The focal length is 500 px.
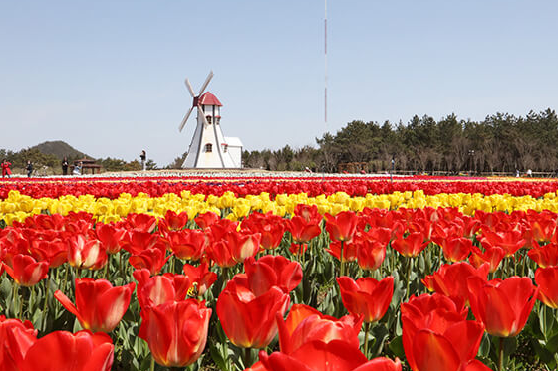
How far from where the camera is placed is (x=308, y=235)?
3.45 m

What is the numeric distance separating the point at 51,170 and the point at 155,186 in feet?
157

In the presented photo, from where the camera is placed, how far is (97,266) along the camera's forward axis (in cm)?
276

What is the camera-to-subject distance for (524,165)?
7702cm

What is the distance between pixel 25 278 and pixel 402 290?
85.6 inches

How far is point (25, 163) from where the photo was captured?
77.8 metres

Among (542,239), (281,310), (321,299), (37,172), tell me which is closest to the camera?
(281,310)

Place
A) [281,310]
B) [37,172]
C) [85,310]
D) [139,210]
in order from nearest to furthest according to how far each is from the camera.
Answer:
1. [281,310]
2. [85,310]
3. [139,210]
4. [37,172]

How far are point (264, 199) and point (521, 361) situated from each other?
4167mm

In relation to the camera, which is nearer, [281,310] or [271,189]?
[281,310]

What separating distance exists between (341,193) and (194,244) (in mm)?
4288

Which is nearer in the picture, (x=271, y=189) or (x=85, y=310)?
(x=85, y=310)

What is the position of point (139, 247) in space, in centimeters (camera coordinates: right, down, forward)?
(-77, 34, 280)

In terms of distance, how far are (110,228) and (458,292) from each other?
207cm

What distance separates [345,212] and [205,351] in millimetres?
1216

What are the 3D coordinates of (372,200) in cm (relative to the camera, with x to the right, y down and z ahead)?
(121, 20, 648)

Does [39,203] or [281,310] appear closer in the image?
[281,310]

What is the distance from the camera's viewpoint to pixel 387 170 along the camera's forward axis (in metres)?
76.5

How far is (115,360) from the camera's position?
2.72 meters

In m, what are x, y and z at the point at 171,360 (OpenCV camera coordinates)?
(-0.28, 0.46, 1.31)

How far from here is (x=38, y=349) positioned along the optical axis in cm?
91

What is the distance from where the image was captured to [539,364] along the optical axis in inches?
114

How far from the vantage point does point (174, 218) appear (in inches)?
163
